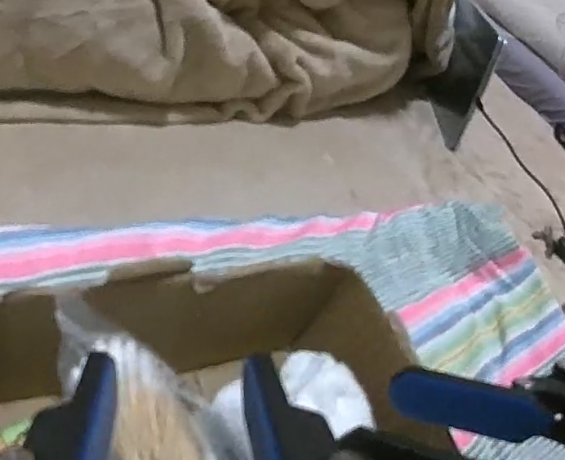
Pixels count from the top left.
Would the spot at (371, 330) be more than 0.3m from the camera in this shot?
nope
